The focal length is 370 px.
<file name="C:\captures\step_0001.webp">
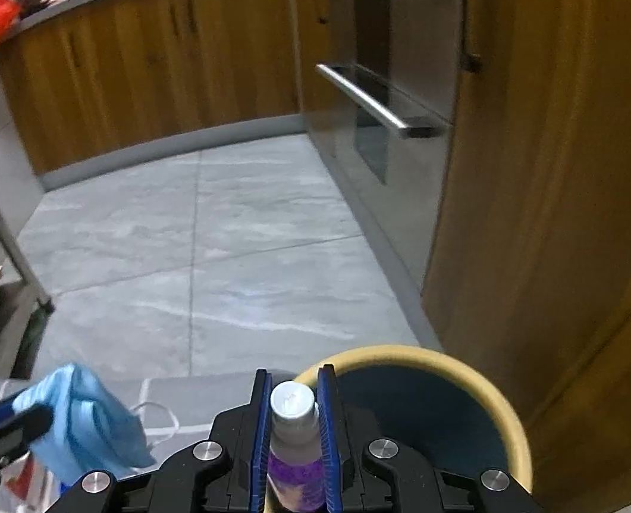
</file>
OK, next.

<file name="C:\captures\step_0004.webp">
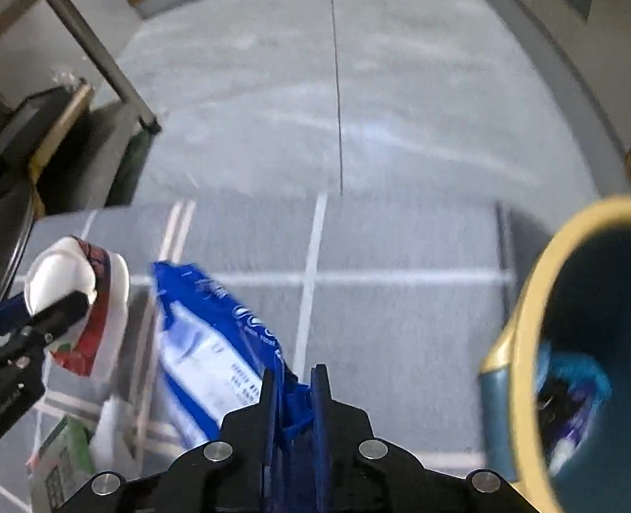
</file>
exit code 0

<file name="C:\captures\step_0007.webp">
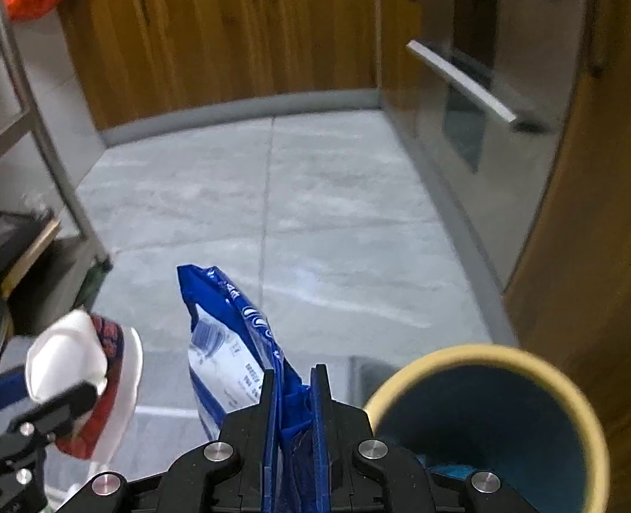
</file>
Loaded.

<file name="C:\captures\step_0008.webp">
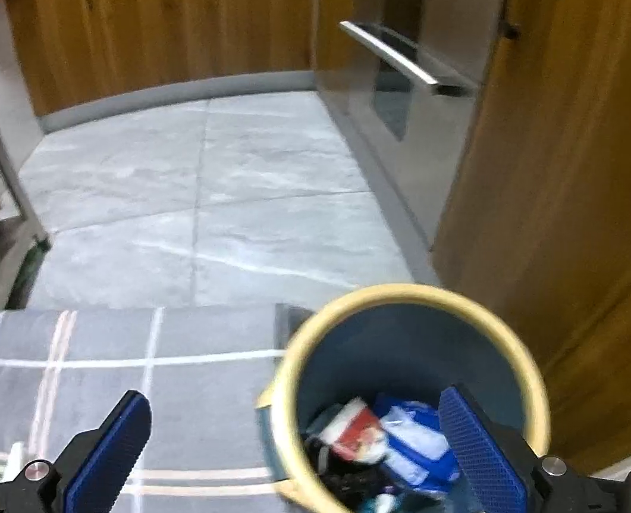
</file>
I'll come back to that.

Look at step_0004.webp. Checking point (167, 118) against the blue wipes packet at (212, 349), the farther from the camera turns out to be point (167, 118).
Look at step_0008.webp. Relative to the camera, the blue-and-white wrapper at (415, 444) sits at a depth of 15.8in.
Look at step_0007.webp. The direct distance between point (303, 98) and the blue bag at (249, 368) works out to 55.1in.
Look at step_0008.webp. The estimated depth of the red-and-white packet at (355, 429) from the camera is 16.3in.
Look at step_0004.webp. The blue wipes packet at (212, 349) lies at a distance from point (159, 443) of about 4.9in.
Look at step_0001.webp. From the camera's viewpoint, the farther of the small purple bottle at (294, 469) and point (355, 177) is point (355, 177).
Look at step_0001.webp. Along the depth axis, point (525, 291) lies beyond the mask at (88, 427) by 7.7in.
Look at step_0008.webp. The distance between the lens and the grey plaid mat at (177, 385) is 12.5in.
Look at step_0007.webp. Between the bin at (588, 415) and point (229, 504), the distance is 14.2in.
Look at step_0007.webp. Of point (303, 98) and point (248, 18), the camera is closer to point (248, 18).
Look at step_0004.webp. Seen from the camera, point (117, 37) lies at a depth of 41.2in.
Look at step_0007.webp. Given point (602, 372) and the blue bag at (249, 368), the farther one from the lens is point (602, 372).
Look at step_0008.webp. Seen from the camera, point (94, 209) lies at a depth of 34.2in.
